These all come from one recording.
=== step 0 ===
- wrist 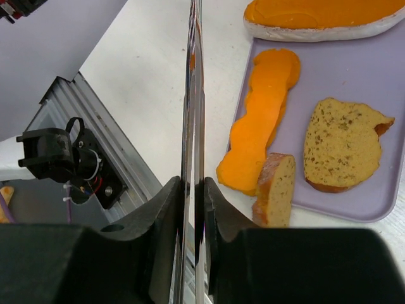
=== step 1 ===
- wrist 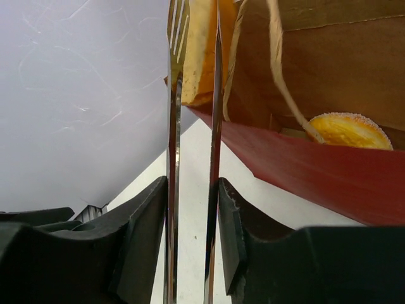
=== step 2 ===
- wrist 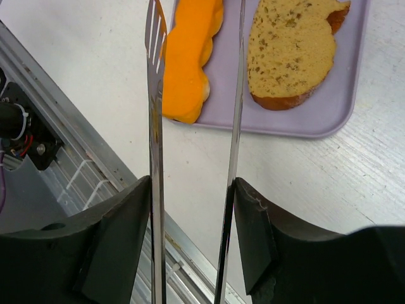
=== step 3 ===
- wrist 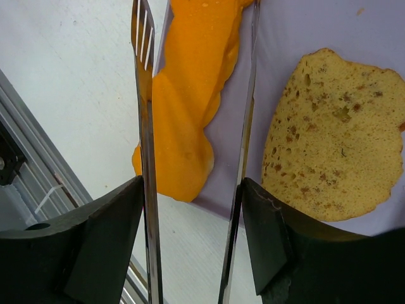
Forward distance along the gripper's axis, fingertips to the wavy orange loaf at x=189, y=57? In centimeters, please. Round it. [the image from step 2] 18
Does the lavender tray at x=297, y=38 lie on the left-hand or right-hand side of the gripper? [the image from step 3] right
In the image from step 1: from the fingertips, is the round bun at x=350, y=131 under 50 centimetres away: yes
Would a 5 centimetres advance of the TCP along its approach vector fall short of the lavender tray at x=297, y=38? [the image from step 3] yes
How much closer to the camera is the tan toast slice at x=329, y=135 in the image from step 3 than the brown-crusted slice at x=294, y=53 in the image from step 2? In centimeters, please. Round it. 8
